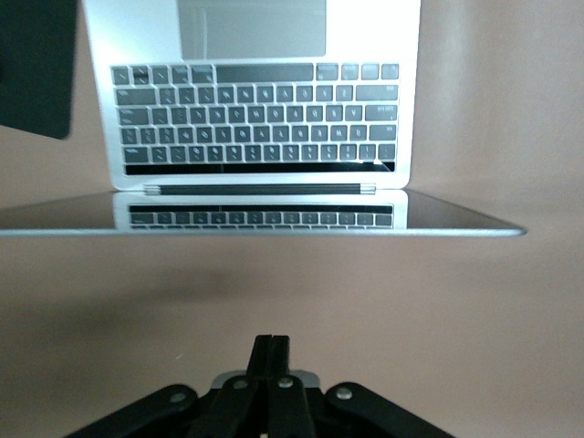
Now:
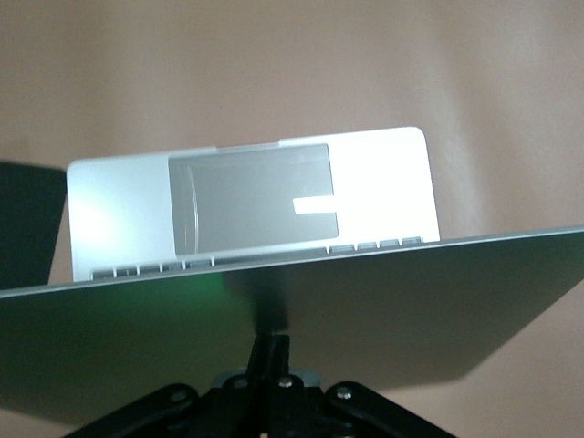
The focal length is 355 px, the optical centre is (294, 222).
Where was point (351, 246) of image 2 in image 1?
[336, 68]
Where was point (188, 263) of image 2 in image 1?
[192, 67]
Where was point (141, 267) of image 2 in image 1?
[153, 66]
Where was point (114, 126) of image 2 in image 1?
out of view
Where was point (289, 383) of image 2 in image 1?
on the gripper
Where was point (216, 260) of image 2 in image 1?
[217, 67]
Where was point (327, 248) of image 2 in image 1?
[314, 67]
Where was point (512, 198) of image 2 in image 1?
[494, 33]
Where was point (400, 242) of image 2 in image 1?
[380, 65]
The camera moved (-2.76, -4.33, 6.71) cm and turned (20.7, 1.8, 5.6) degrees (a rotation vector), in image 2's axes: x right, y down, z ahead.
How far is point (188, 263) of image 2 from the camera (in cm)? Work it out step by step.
Same point in image 1: (192, 67)
Lens distortion: small
With the camera's turn undone = (192, 67) rotated by (-20.7, -1.8, -5.6) degrees = (181, 213)
Parallax in y = 213 − 263 = -50 px
Pixels from centre = 213 − 222 = -9 px
Depth = (focal length × move down − pixels from centre × move ahead) / parallax = (355 × (-4.33) − (-9) × 6.71) / (-50) = (-1537.15 − (-60.39)) / (-50) = -1476.76 / (-50) = 29.5 cm
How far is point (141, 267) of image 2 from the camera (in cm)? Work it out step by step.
Same point in image 1: (153, 66)
Lens distortion: small
With the camera's turn undone = (153, 66) rotated by (-20.7, -1.8, -5.6) degrees = (144, 216)
Parallax in y = 216 − 267 = -51 px
Pixels from centre = 216 − 222 = -6 px
Depth = (focal length × move down − pixels from centre × move ahead) / parallax = (355 × (-4.33) − (-6) × 6.71) / (-51) = (-1537.15 − (-40.26)) / (-51) = -1496.89 / (-51) = 29.4 cm
